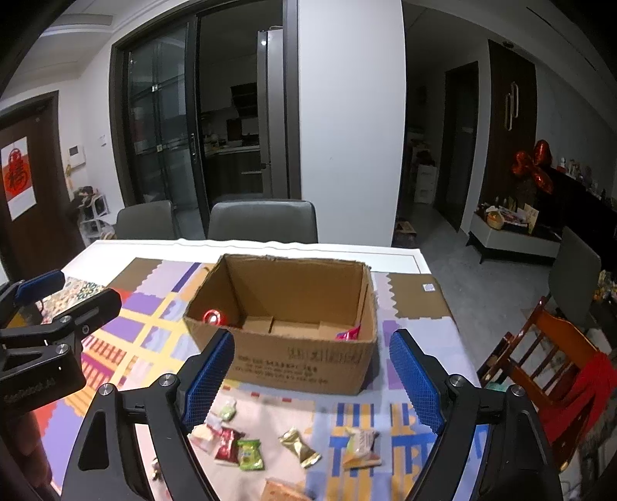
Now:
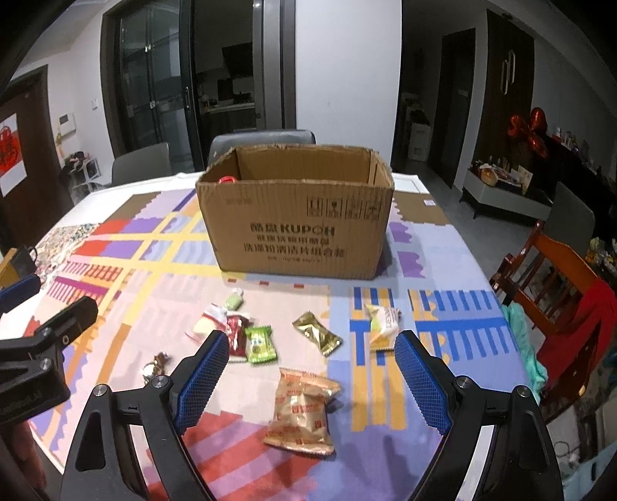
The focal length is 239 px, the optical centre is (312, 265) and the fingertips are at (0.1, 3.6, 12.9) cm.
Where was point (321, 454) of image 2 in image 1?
out of view
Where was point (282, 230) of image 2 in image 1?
[268, 364]
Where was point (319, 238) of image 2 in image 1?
[303, 372]
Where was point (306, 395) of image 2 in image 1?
out of view
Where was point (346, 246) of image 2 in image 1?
[329, 378]
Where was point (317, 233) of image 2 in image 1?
[301, 369]
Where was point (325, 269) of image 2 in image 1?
[311, 388]
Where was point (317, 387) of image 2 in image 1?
[295, 497]
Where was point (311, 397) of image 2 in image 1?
out of view
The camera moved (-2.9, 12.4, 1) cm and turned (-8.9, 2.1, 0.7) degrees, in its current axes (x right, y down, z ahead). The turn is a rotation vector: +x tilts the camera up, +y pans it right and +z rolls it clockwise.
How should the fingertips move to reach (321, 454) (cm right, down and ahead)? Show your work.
Match in image 1: out of view, so can't triangulate
Estimated depth ~ 17.2 cm
Right of the camera ~ 0.9 cm
Down from the camera ~ 17.9 cm
From the fingertips = (right, down, depth) - fingertips = (0.9, 17.9, 17.2) - (0.1, 3.6, 12.9) = (0.8, 14.3, 4.3) cm
Between the fingers? no
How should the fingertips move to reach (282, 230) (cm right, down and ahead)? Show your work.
Match in image 1: (268, 364)
Lens distortion: too large to triangulate
Estimated depth ~ 28.5 cm
Right of the camera = (x - centre x) * depth / focal length = (282 - 312) * 28.5 / 239 = -3.6 cm
Down from the camera = (y - centre y) * depth / focal length = (230 - 265) * 28.5 / 239 = -4.2 cm
From the fingertips = (right, down, depth) - fingertips = (-3.6, -4.2, 28.5) - (0.1, 3.6, 12.9) = (-3.7, -7.8, 15.6) cm
Between the fingers? no
